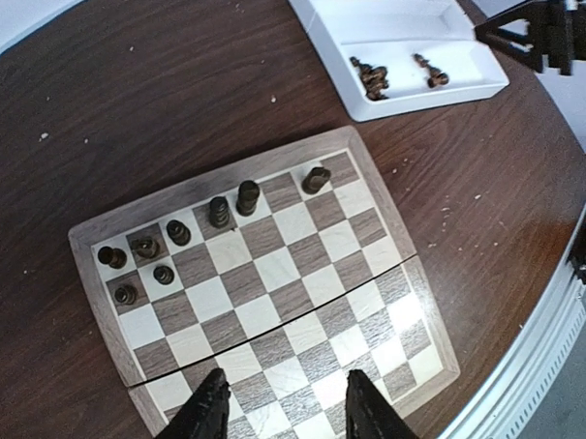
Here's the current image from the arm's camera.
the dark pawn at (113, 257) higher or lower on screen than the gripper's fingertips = higher
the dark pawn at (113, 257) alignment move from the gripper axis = left 13.0 centimeters / down 3.1 centimeters
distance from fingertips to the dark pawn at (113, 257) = 18.1 centimeters
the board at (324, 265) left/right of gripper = right
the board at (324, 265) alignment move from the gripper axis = right 3.1 centimeters / down 6.6 centimeters
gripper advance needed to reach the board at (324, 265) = 17.2 centimeters
